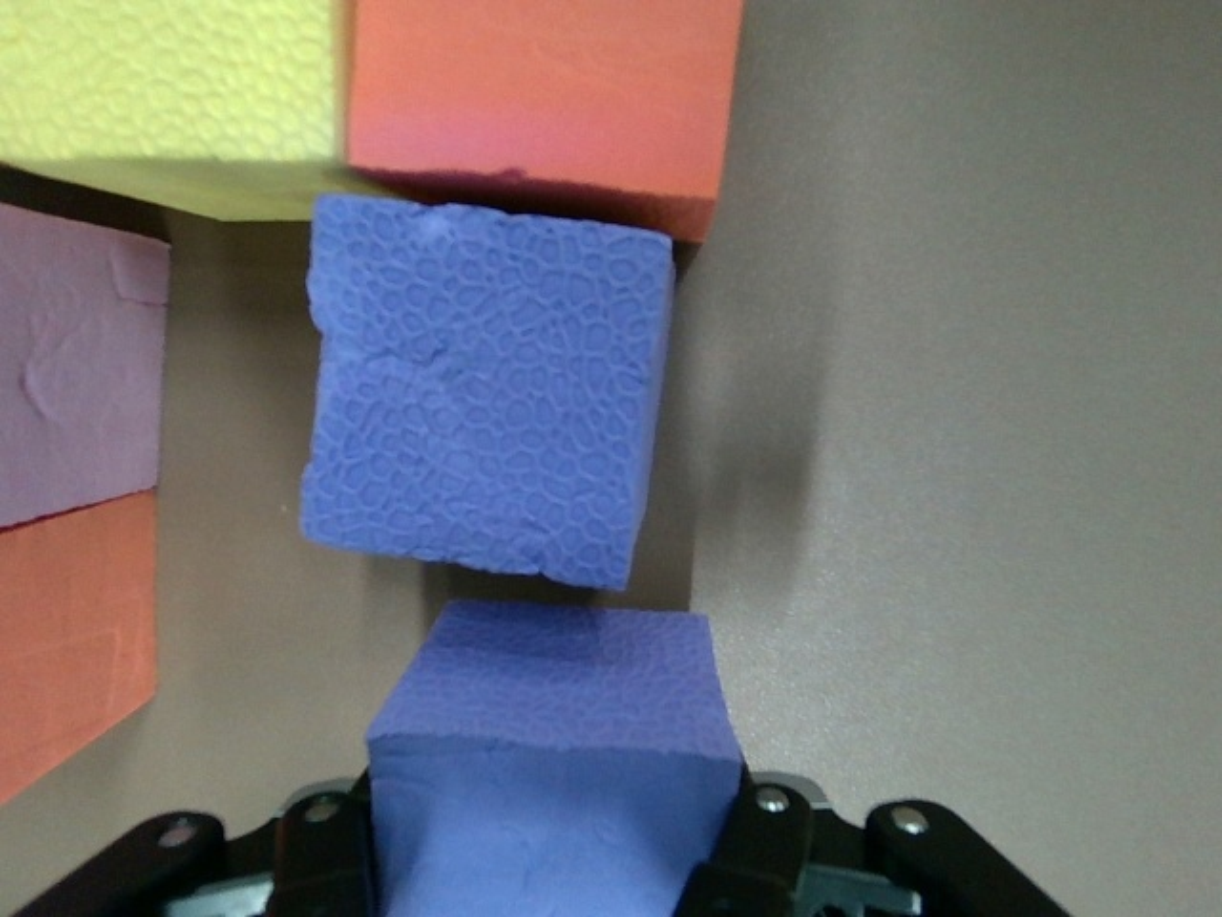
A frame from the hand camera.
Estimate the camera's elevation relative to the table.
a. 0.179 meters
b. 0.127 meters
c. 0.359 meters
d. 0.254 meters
a
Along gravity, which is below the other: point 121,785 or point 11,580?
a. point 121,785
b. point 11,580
a
